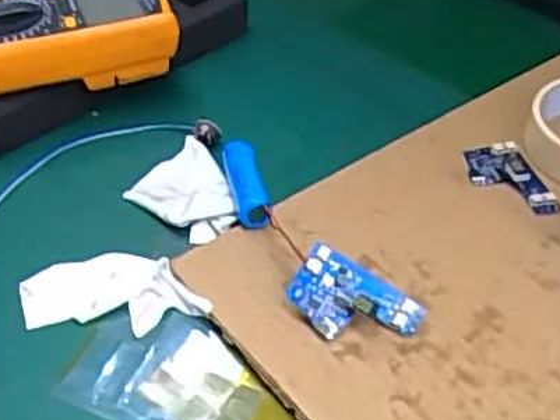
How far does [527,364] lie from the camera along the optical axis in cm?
37.3

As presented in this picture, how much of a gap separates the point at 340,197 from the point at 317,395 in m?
0.13

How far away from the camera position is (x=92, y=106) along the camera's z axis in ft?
1.65

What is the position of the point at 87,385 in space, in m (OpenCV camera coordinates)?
(-0.091, 0.082, 0.366)

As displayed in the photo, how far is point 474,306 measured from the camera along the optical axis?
397mm

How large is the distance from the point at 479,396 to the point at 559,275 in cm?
8.9

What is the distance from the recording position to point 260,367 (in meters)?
0.37

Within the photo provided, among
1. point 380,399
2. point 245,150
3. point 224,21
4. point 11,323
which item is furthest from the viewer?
point 224,21

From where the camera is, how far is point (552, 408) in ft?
1.17

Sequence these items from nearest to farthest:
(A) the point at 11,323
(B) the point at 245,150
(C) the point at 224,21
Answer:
(A) the point at 11,323 → (B) the point at 245,150 → (C) the point at 224,21

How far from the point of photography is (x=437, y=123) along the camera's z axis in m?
0.50

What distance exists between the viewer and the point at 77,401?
362 mm

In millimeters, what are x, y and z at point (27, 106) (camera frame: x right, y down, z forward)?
(-162, -66, 484)

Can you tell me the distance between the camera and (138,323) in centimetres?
38.9

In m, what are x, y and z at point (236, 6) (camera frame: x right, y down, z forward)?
(-0.033, -0.152, 0.578)

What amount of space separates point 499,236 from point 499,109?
10.6cm

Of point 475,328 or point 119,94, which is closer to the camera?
point 475,328

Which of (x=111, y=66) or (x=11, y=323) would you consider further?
(x=111, y=66)

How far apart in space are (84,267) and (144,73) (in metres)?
0.15

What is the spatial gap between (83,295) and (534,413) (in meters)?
0.21

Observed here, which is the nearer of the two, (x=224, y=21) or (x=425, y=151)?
(x=425, y=151)

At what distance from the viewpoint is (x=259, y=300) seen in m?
0.39
